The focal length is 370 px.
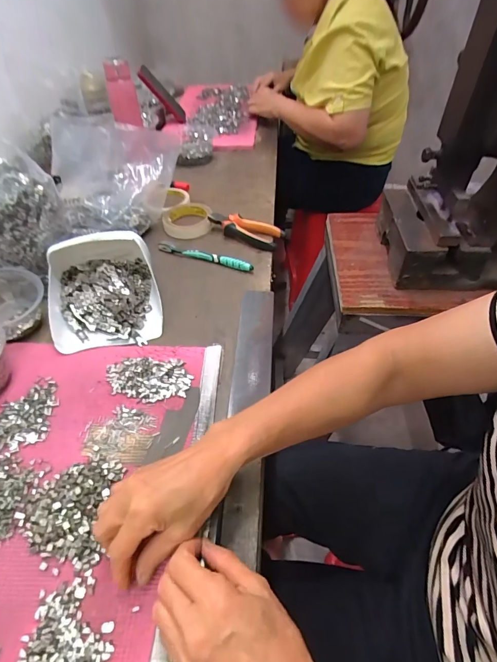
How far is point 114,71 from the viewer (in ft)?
2.554

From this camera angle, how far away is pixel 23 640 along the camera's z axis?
0.966 feet

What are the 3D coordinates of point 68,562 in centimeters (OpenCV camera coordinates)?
(-16.1, 20.8, 32.9)

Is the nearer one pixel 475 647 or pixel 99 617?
pixel 99 617

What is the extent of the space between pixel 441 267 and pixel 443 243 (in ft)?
0.128

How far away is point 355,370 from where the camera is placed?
36.6 cm

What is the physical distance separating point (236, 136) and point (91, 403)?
2.922ft

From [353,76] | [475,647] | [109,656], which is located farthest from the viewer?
[353,76]

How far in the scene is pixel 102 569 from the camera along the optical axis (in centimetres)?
32.6

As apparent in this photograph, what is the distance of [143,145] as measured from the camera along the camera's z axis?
670mm

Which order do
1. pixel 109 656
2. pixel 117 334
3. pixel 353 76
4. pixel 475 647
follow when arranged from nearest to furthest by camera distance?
pixel 109 656, pixel 475 647, pixel 117 334, pixel 353 76

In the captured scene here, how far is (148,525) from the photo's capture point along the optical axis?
28.5cm

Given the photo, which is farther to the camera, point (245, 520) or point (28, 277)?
point (28, 277)

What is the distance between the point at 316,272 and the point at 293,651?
29.76 inches

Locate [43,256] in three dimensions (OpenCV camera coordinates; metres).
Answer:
(-0.309, -0.111, 0.555)

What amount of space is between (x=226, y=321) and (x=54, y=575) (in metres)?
0.347

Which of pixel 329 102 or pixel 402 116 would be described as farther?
pixel 402 116

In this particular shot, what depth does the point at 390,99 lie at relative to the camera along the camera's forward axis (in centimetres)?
100.7

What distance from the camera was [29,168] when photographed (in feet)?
1.736

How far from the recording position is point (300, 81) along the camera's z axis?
3.530 feet

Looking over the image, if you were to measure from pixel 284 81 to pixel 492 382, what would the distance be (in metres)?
1.325

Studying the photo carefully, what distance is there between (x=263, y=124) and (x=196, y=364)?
3.079ft

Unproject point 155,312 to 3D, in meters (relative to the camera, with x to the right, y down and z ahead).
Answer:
(-0.139, -0.027, 0.550)
